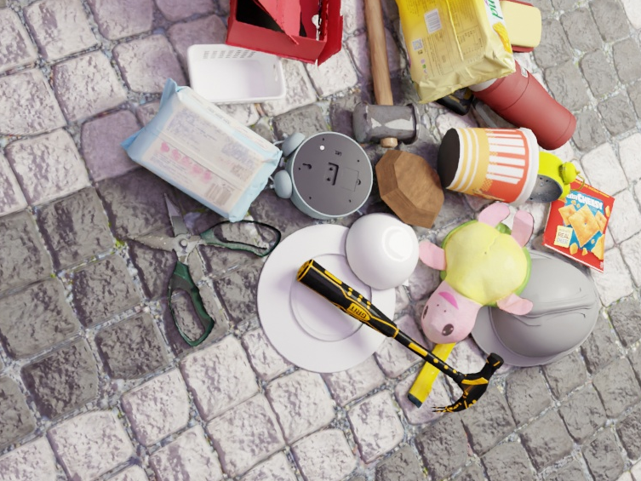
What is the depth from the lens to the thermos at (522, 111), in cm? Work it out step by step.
Edge pixels: (489, 80), (563, 145)
Actual size parallel to the image plane ≈ 15.8 cm
Size in the image = √((563 − 489)² + (145 − 80)²) = 98 px
Focal length ≈ 780 px
Distance from the camera = focal length × actual size / size in the image = 780 × 15.8 / 98 = 125.8 cm
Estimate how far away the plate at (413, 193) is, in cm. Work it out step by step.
Edge pixels: (409, 152), (409, 225)
Actual size parallel to the image plane ≈ 10.9 cm
Size in the image = 225 − 152 = 73 px
Distance from the camera = focal length × actual size / size in the image = 780 × 10.9 / 73 = 116.5 cm
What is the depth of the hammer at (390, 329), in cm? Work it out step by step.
Edge pixels: (296, 278), (490, 379)
Actual size parallel to the image plane ≈ 30.7 cm
Size in the image = √((490 − 296)² + (379 − 278)²) = 219 px
Distance from the camera = focal length × actual size / size in the image = 780 × 30.7 / 219 = 109.3 cm
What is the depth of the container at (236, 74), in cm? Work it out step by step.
Edge pixels: (187, 72), (283, 72)
Actual size parallel to the image plane ≈ 13.2 cm
Size in the image = 283 − 187 = 96 px
Distance from the camera = focal length × actual size / size in the image = 780 × 13.2 / 96 = 107.2 cm
